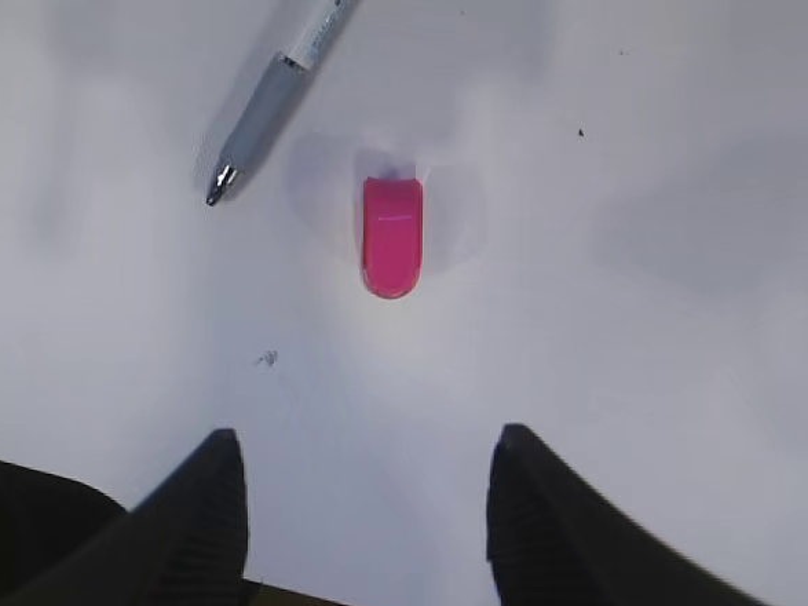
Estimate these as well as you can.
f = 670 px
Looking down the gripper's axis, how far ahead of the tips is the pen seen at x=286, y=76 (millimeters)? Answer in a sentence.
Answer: In the gripper's forward direction, the gap from the tips to the pen seen at x=286, y=76 measures 132 mm.
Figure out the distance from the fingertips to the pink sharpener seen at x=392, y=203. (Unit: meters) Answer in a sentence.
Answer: The pink sharpener seen at x=392, y=203 lies roughly 0.109 m from the fingertips.
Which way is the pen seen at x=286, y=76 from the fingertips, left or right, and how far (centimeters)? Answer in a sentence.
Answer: The side-to-side move that centers the gripper on the pen seen at x=286, y=76 is 2.2 cm to the left.
